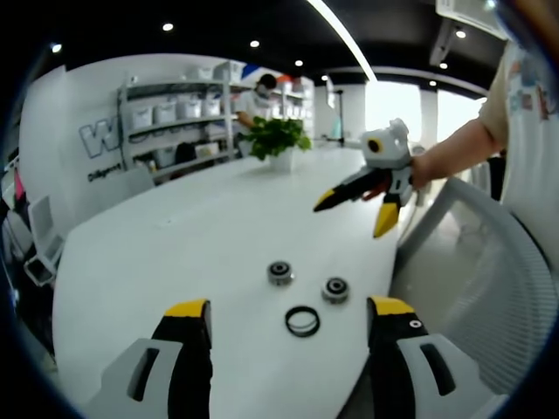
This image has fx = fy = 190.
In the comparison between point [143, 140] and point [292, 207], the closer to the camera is point [292, 207].
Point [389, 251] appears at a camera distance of 33.1 cm.
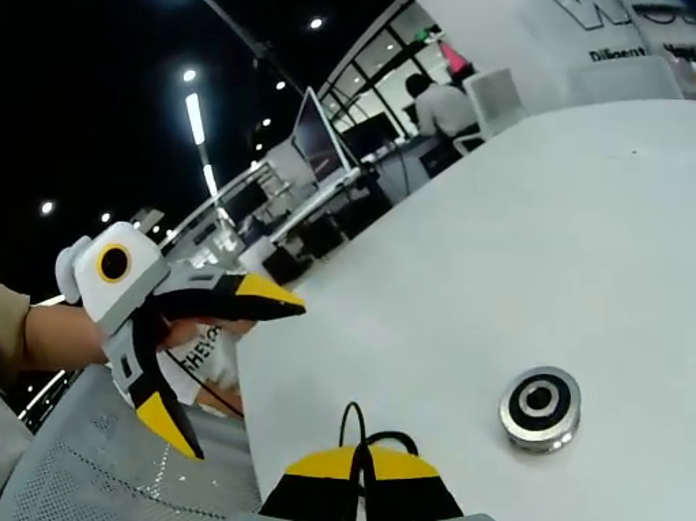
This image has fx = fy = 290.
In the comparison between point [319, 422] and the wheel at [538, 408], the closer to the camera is the wheel at [538, 408].
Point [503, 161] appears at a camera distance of 50.2 cm.
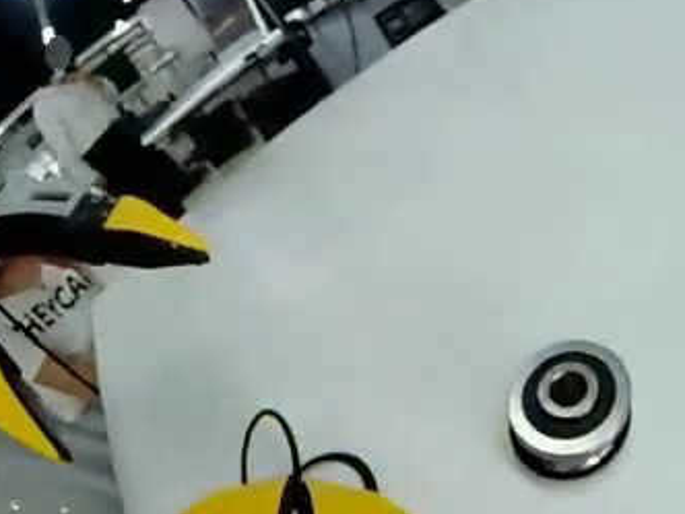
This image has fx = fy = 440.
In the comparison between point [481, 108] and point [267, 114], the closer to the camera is point [481, 108].
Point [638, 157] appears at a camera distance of 20.0 cm.
